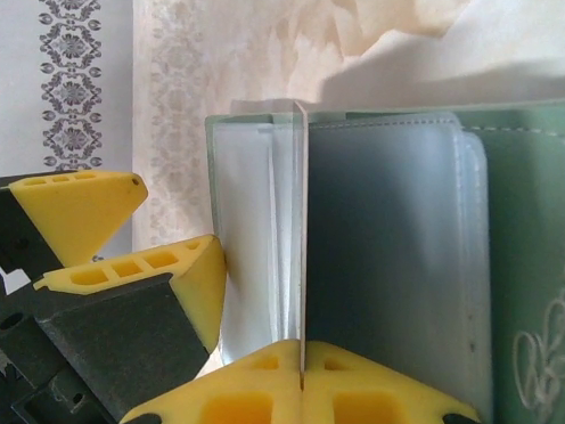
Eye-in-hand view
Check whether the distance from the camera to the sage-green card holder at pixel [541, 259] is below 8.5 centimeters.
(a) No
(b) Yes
(b) Yes

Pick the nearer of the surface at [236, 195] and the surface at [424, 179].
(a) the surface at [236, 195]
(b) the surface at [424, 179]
(b) the surface at [424, 179]

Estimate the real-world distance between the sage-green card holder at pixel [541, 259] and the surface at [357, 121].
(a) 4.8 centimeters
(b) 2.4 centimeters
(a) 4.8 centimeters

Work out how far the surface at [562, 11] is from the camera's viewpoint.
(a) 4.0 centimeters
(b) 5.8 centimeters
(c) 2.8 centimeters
(b) 5.8 centimeters

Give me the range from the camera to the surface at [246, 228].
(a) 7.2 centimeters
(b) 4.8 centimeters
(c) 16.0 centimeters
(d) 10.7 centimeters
(c) 16.0 centimeters

